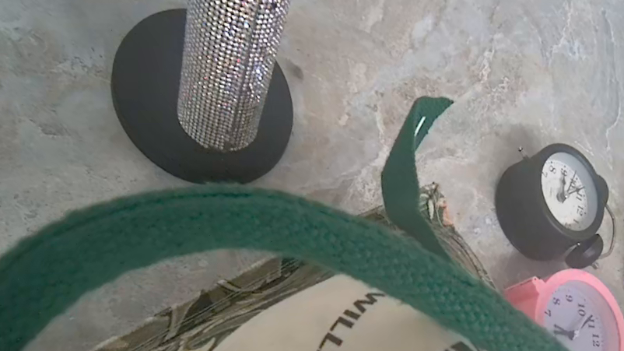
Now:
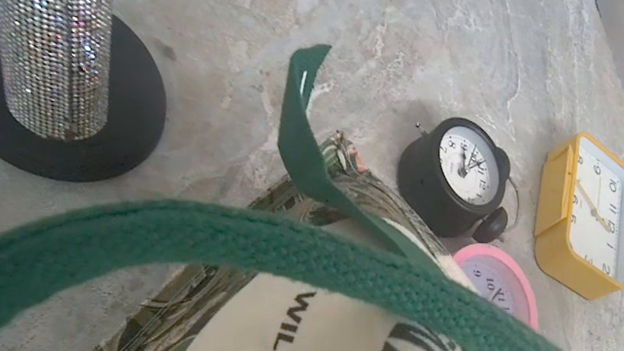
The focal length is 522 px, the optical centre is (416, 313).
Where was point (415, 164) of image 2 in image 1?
[514, 187]
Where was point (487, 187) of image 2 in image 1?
[584, 214]
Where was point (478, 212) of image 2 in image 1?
[574, 238]
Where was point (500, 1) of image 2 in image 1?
[604, 30]
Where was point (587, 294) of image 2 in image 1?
out of view
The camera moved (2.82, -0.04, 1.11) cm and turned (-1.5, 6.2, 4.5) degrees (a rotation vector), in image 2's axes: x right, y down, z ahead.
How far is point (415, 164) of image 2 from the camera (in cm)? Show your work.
In image 1: (514, 187)
Lens distortion: small, but non-square pixels can throw off triangulation
Depth by eye ≈ 43.4 cm
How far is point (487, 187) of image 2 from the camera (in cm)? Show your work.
In image 1: (584, 214)
Lens distortion: small, but non-square pixels can throw off triangulation
Depth by eye ≈ 44.8 cm
